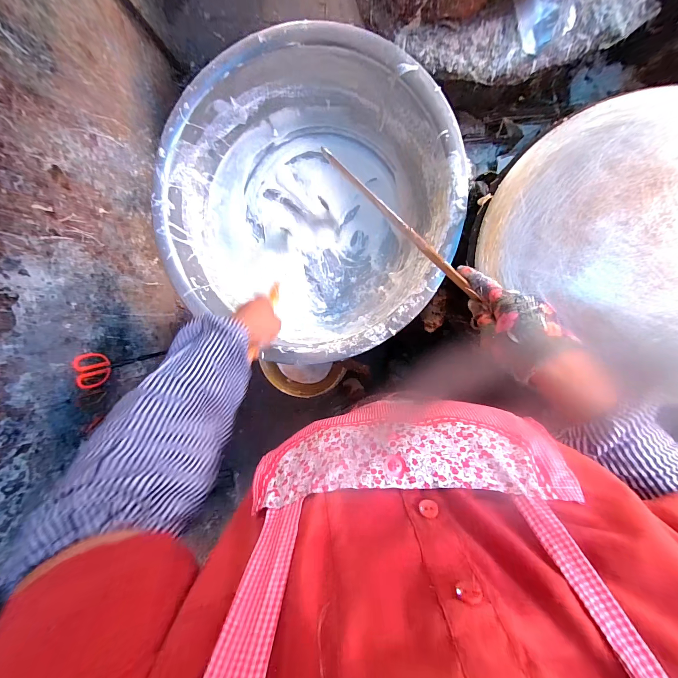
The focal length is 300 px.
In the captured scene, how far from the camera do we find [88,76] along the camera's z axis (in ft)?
2.827

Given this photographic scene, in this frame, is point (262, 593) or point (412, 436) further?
point (412, 436)

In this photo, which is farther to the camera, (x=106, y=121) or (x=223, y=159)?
(x=106, y=121)

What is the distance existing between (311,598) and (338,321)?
0.477 meters

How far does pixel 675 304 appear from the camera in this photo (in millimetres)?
359

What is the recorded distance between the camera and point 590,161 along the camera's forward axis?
1.182 feet

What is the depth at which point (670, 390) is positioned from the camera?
0.369m

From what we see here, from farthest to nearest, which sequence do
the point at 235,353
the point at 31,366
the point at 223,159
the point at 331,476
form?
1. the point at 31,366
2. the point at 223,159
3. the point at 235,353
4. the point at 331,476

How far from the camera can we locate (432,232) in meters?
0.497

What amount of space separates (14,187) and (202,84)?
2.019 feet

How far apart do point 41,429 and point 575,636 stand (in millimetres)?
1204

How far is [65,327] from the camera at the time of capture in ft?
2.874

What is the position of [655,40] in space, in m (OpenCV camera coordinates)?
(0.580, -0.547, 0.545)

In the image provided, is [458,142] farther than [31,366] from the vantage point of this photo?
No

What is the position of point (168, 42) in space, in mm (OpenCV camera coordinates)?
(-624, -1085, 1087)

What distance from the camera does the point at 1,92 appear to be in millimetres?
674

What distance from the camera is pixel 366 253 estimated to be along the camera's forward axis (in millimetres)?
605

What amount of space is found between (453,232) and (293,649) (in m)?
0.466

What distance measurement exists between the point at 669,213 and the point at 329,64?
0.521m

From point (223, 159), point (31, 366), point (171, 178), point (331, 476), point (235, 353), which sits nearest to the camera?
point (331, 476)

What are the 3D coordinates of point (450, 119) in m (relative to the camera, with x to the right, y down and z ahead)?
(0.159, -0.312, 0.422)

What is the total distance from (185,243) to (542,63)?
0.649 meters

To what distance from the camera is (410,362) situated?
0.775m
